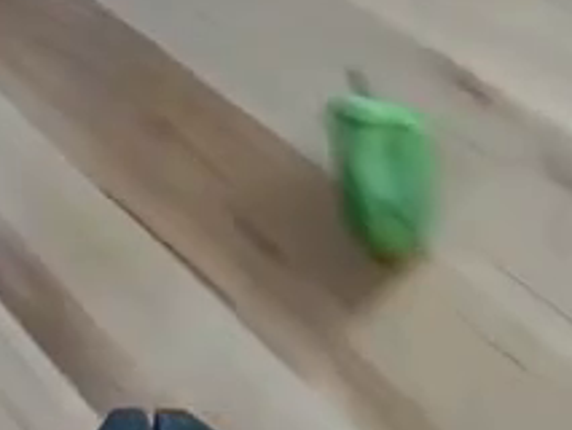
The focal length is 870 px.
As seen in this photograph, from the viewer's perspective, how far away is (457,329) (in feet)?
0.709

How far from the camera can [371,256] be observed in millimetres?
228

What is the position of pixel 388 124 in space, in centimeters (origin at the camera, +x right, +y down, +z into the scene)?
(2.2, -2.1, 22.1)

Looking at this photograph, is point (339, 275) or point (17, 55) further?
point (17, 55)

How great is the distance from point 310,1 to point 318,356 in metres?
0.107

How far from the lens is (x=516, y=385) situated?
0.208 meters

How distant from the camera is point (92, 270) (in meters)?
0.242

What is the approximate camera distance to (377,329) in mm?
220

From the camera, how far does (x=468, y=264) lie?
223mm

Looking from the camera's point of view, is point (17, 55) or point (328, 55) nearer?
point (328, 55)

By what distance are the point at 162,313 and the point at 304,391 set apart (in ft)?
0.144

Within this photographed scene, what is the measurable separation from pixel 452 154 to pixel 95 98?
0.106 meters

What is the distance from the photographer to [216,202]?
0.244m

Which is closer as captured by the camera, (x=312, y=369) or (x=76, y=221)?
(x=312, y=369)

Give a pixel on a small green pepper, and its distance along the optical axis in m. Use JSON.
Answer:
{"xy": [382, 173], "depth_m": 0.215}

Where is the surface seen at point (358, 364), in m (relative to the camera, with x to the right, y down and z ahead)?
(0.016, 0.036, 0.217)

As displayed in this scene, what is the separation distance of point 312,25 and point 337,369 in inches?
4.02

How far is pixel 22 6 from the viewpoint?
0.293 meters
